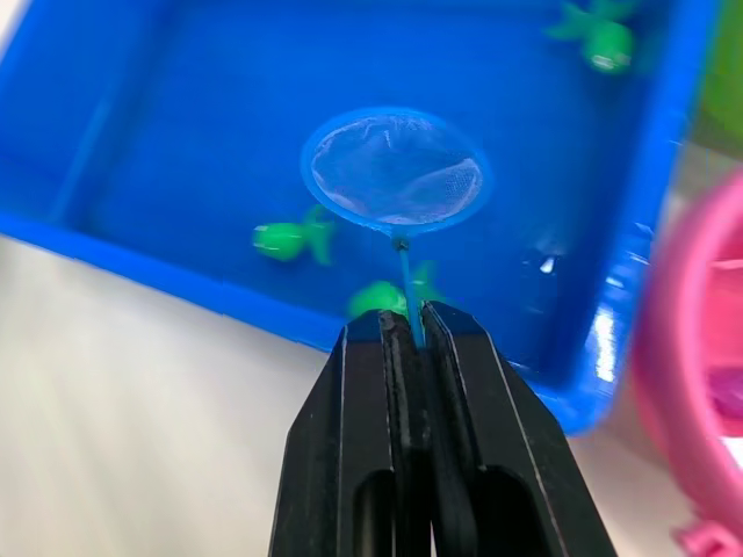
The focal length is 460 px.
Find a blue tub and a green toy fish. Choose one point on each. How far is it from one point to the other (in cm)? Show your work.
Blue tub: pixel (158, 118), depth ≈ 26.4 cm
Green toy fish: pixel (607, 40), depth ≈ 18.5 cm
Offset across the image ≈ 22.1 cm
Depth offset = 26.4 - 18.5 = 7.9 cm
Total distance = √(offset across the image² + depth offset²) = √(22.1² + 7.9²) = 23.5 cm
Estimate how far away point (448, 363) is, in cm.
6.9
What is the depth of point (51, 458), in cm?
25.0
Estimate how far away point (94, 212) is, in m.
0.260
